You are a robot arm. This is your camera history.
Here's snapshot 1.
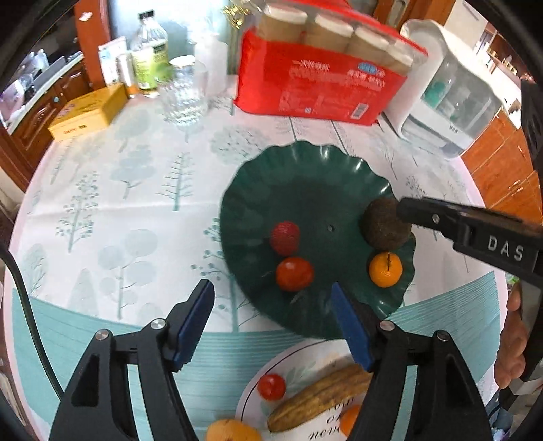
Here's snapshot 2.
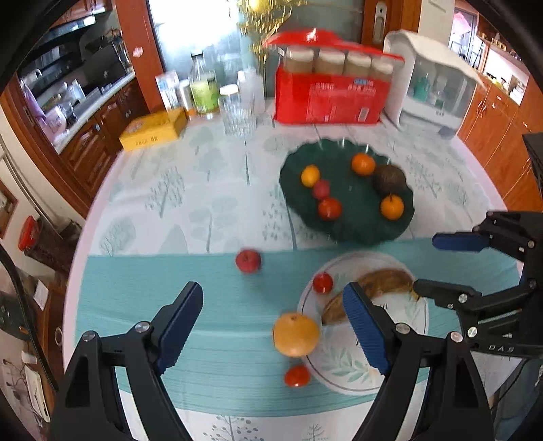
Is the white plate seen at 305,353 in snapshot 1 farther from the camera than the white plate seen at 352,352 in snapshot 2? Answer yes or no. no
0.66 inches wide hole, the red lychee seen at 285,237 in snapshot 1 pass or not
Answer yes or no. no
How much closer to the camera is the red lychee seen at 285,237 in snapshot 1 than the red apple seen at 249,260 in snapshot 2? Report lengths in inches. 2.6 inches
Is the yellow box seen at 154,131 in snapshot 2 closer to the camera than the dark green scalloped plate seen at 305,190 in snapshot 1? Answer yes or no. no
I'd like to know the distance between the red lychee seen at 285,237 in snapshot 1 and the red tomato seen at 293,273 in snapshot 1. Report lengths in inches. 1.3 inches
